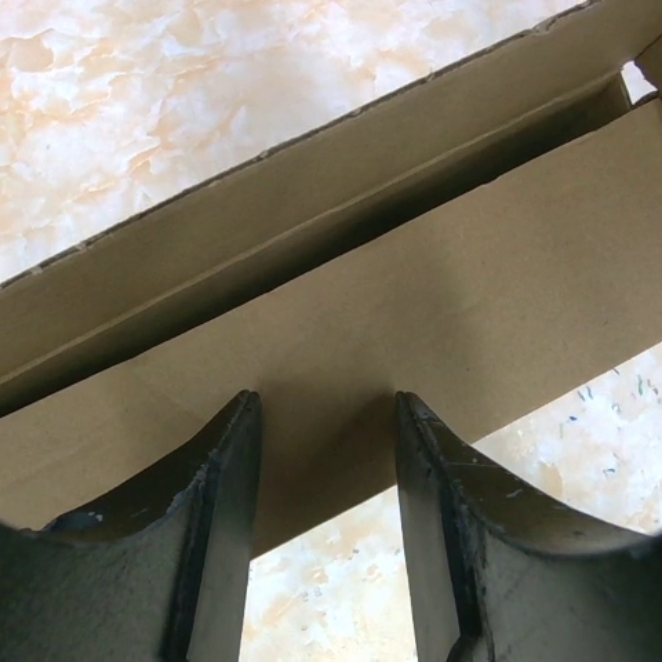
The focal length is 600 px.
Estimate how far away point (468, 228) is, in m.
0.153
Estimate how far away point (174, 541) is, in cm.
6.2
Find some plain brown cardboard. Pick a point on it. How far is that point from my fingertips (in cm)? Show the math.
Where the fingertips would meet: pixel (328, 409), depth ≈ 14.9 cm
Plain brown cardboard: pixel (548, 275), depth ≈ 15.3 cm
Forward = object depth − fingertip depth = 15.3 − 14.9 = 0.4 cm
Right of the fingertips ≈ 5.7 cm
Down from the fingertips ≈ -3.4 cm
Straight-line distance = √(forward² + right² + down²) = √(0.4² + 5.7² + (-3.4)²) = 6.6 cm
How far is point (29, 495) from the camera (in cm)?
14.6
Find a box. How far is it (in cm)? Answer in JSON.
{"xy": [454, 251], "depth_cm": 15.3}
